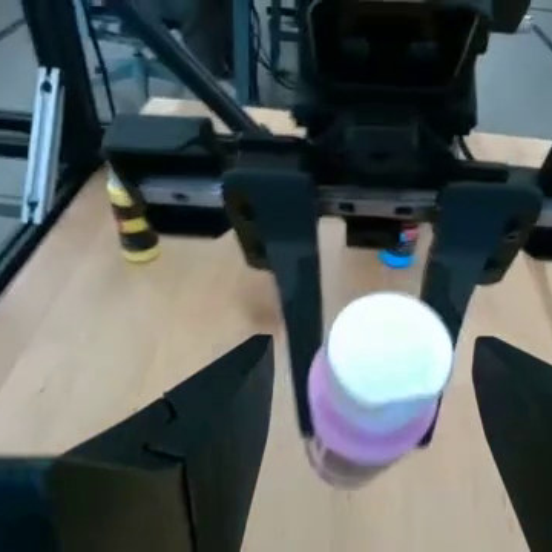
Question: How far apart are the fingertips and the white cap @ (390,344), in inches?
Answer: 0.2 in

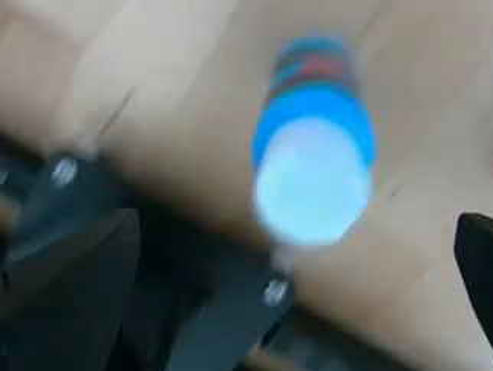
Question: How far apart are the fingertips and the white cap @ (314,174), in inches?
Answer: 0.6 in

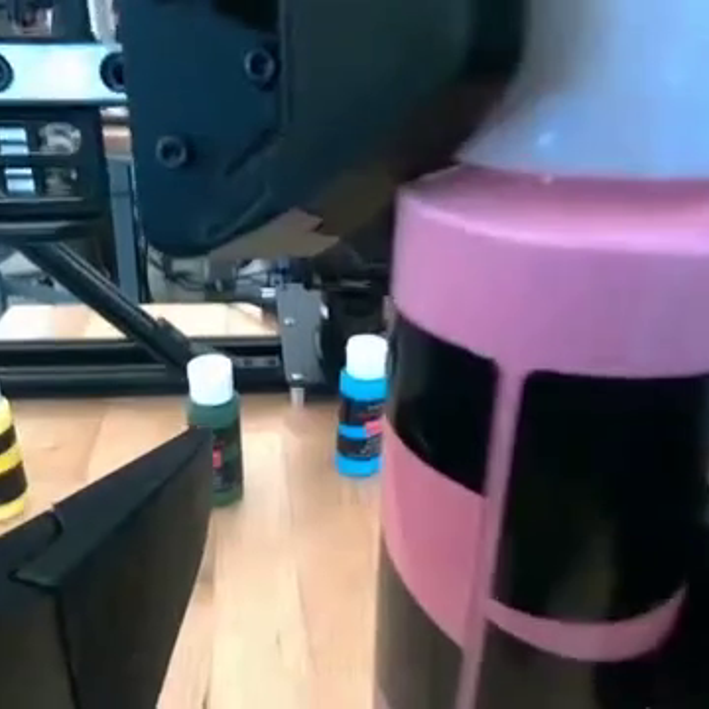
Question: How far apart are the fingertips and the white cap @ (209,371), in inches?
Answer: 11.6 in

